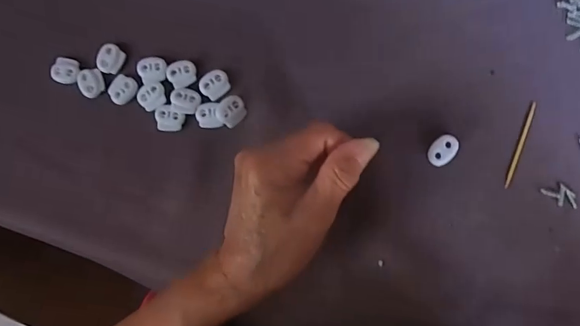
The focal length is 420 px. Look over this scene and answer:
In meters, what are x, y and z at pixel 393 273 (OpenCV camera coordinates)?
(0.072, 0.078, 0.292)

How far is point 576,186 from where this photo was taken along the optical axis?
0.933 feet

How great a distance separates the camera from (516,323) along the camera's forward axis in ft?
0.933

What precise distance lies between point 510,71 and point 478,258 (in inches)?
5.17

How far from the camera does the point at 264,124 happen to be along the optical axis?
30.5 centimetres

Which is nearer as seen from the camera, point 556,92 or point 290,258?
point 290,258

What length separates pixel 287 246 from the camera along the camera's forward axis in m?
0.242

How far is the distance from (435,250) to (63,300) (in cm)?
100.4

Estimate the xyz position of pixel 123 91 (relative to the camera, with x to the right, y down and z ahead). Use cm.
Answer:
(-12.6, -5.4, 31.5)

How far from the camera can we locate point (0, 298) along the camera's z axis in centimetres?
82.9

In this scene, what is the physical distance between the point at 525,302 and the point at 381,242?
10.4 cm

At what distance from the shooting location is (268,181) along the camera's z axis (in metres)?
0.236

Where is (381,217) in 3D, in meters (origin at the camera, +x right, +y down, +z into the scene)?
(0.064, 0.039, 0.295)

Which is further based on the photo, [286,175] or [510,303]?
[510,303]

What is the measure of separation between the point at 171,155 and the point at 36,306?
0.857 metres

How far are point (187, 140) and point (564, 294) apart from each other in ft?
0.929

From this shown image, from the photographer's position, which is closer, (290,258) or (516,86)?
(290,258)

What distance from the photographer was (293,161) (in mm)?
240

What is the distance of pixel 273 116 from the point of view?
0.305m

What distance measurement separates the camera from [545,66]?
0.291 meters

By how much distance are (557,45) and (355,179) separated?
0.179 meters
